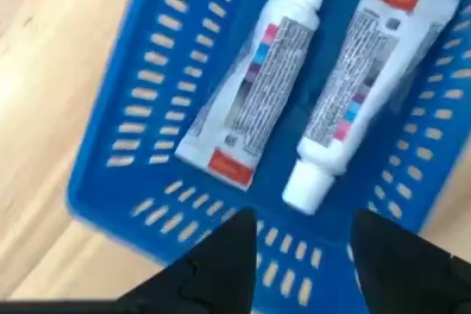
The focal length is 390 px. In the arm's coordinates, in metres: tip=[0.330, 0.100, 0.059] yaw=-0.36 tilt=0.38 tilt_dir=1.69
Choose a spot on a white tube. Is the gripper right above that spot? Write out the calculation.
White tube: at (404, 13)
Spot straight below the gripper: (319, 206)
Gap right in the picture ≈ 0.034 m
Gap up in the picture ≈ 0.076 m
Picture right, in the arm's axes = (cos(yaw), sin(yaw)) = (cos(-0.36), sin(-0.36)) = (0.936, -0.352)
Picture up, in the arm's axes = (-sin(yaw), cos(yaw)) = (0.352, 0.936)
Move = gap right × picture right + gap up × picture up = 0.034 × (0.936, -0.352) + 0.076 × (0.352, 0.936) = (0.059, 0.059) m
Goal = tip + move = (0.330, 0.100) + (0.059, 0.059) = (0.389, 0.159) m
Length of the move = √(0.059² + 0.059²) = 0.083 m
Lined up (within 0.02 m)? 0.083 ≥ 0.02, so no
